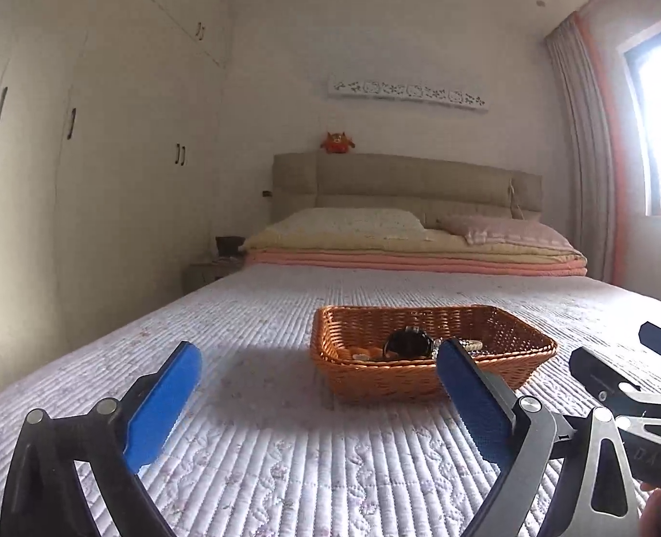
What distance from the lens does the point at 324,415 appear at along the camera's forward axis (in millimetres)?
266

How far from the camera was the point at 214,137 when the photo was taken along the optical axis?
188.7 centimetres

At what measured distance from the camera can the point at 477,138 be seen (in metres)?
1.771

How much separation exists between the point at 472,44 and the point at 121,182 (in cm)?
255.4

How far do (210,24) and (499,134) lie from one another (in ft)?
7.344

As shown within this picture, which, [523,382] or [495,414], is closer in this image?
[495,414]

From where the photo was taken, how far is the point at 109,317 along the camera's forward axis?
1043mm

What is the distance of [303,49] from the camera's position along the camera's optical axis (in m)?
1.764

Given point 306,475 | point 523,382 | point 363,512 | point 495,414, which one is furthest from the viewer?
point 523,382

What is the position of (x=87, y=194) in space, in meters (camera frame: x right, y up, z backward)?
(-0.968, 0.289, -0.867)

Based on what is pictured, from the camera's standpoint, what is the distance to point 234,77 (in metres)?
1.840

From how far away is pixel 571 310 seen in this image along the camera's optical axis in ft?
1.971

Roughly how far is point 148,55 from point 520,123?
247.4 centimetres

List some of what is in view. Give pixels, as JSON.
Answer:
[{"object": "orange wicker basket", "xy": [504, 352]}]

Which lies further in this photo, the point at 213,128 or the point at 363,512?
the point at 213,128

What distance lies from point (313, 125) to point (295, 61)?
57.0 centimetres

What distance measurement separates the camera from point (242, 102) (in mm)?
1871

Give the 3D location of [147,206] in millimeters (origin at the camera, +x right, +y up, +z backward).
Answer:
(-932, 313, -1288)
